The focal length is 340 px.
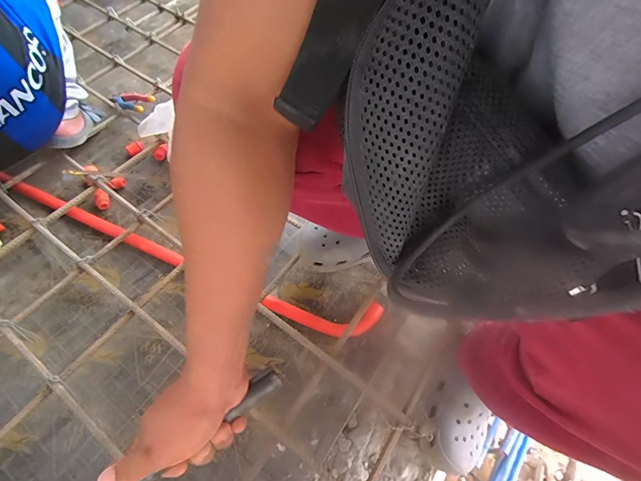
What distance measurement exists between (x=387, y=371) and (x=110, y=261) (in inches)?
24.18

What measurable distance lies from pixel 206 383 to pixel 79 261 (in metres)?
0.49

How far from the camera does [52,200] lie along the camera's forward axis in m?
0.78

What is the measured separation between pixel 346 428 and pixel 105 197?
2.315ft

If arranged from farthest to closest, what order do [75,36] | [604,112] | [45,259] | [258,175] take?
1. [75,36]
2. [45,259]
3. [258,175]
4. [604,112]

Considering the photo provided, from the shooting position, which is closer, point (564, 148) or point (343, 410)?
point (564, 148)

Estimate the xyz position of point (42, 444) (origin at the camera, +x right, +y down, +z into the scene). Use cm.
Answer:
(-46.3, 34.0, 54.8)

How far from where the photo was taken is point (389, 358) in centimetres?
66.5

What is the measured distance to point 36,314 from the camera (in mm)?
627

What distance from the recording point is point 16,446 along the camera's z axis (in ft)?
1.77

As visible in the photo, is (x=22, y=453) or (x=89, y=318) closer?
(x=22, y=453)

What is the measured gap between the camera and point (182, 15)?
104.6cm

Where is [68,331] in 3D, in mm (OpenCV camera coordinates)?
(-485, 174, 634)

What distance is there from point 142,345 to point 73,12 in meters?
1.16

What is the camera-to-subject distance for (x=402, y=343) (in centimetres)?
67.5

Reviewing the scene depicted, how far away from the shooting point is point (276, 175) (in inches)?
10.65

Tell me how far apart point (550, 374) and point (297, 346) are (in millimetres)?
429

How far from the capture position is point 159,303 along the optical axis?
2.201 ft

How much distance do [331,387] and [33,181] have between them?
824mm

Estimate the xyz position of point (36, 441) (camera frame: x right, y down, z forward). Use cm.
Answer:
(-47.4, 33.5, 54.8)

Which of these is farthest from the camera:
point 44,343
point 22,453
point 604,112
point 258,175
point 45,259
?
point 45,259

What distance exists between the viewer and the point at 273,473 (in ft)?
1.80

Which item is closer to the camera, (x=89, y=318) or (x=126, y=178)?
(x=89, y=318)
